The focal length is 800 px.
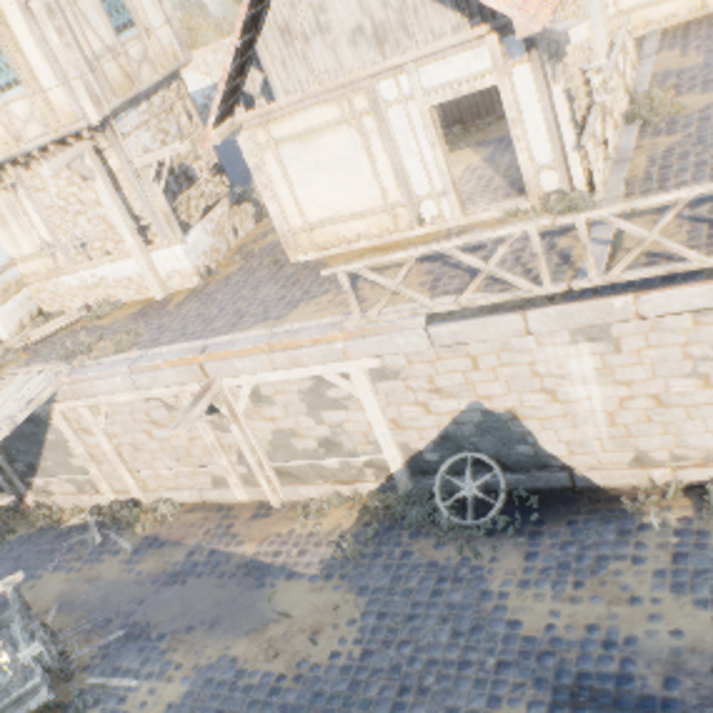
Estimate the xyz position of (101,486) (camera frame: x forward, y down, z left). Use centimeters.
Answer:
(1725, 293, 576)

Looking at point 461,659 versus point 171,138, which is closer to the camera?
point 461,659

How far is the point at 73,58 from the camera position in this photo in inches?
609

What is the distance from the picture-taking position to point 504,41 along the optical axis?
1318cm

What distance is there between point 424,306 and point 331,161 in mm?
4073

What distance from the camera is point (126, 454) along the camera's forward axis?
1647 centimetres

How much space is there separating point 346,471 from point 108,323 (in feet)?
23.2

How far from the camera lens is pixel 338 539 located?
45.5ft

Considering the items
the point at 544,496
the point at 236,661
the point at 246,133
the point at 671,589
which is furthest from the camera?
the point at 246,133

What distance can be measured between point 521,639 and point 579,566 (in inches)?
57.1

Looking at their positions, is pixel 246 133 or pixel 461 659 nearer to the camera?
pixel 461 659

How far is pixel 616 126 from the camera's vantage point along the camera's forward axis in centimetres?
1554

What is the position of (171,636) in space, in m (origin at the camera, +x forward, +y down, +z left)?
(13.16, 4.82, 3.20)

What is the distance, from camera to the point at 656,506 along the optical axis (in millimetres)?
12093

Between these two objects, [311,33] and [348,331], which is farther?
[311,33]

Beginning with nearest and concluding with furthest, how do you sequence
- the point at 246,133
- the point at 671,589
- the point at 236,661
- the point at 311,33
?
the point at 671,589
the point at 236,661
the point at 311,33
the point at 246,133

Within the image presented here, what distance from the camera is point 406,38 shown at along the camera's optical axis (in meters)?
13.5

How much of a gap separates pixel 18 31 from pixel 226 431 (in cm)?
865

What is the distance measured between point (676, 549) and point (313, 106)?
942cm

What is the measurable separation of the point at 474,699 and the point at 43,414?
35.6 feet

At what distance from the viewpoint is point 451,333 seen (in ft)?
39.5

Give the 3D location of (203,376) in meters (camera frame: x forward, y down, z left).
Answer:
(14.22, 0.39, 2.80)

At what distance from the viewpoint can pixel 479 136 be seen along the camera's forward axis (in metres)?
19.3
